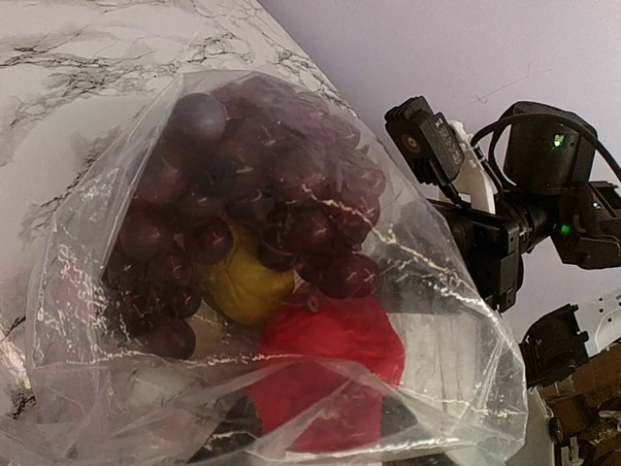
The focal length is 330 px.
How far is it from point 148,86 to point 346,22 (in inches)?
16.20

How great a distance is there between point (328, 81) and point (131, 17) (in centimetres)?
33.3

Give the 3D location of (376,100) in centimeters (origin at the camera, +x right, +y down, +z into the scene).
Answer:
(10.1, -23.3, 51.1)

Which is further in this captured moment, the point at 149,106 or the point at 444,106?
the point at 444,106

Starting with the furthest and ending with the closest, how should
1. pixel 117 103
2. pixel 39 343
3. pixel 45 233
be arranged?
pixel 117 103
pixel 45 233
pixel 39 343

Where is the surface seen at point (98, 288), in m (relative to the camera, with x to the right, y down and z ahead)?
(-0.084, 0.019, 0.106)

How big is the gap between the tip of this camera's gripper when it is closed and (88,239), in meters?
0.106

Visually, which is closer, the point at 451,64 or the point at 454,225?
the point at 454,225

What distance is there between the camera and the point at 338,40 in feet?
1.602

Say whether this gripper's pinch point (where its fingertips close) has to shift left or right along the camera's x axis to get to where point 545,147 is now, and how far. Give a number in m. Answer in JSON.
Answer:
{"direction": "right", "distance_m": 0.166}

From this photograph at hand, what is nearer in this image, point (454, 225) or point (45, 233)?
point (45, 233)

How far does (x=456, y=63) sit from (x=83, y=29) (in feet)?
1.627

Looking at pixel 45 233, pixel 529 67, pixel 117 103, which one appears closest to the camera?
pixel 45 233

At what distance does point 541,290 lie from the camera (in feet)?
1.813

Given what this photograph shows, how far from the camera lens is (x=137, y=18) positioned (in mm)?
221

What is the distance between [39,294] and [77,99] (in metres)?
0.124

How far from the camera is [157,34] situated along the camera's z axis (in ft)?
0.761

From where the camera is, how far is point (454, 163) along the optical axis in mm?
184

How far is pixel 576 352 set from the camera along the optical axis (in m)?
0.300

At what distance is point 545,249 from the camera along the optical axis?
1.702 ft

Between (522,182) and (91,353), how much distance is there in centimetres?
28.5

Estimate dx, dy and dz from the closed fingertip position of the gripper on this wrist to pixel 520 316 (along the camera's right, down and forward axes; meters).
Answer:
(0.434, 0.112, 0.501)

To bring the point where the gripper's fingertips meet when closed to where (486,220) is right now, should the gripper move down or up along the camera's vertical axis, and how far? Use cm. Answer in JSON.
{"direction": "up", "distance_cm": 6.5}

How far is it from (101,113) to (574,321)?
0.530 meters

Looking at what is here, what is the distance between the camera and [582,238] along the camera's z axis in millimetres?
205

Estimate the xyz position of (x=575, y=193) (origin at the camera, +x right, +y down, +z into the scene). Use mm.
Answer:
(209, -37, 205)

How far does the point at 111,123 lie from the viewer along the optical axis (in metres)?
0.164
